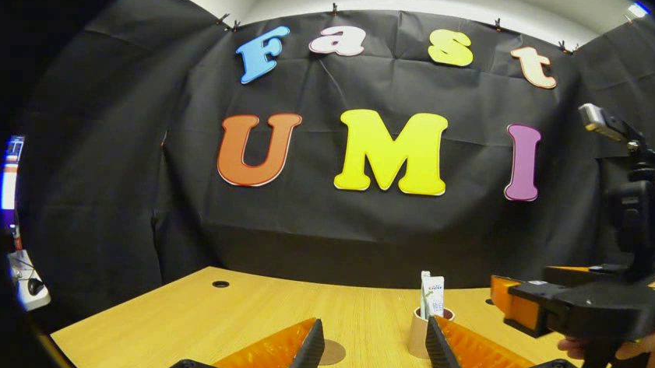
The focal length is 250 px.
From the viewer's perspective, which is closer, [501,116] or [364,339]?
[364,339]

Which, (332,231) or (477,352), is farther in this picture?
(332,231)

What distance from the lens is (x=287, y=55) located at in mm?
882

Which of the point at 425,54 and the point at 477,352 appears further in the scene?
the point at 425,54

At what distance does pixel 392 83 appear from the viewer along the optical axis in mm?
795

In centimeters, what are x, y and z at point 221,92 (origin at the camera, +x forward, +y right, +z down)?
(85.0, -42.5, -40.8)

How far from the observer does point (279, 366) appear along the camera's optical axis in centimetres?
8.0

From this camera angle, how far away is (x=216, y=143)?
0.832 m

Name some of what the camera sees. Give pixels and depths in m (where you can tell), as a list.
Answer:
- coaster (331,352): 0.334 m
- toothpaste (433,296)

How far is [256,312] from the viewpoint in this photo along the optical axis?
481 millimetres

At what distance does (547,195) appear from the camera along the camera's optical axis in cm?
61.4

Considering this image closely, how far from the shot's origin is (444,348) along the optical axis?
3.32 inches

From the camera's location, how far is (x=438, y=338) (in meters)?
0.097

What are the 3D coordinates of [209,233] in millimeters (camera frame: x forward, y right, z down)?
(773, -410, 170)

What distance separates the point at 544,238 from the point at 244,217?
1028 mm

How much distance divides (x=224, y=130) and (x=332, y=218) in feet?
1.752

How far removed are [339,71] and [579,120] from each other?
0.943 metres

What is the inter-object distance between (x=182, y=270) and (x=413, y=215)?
0.832 metres
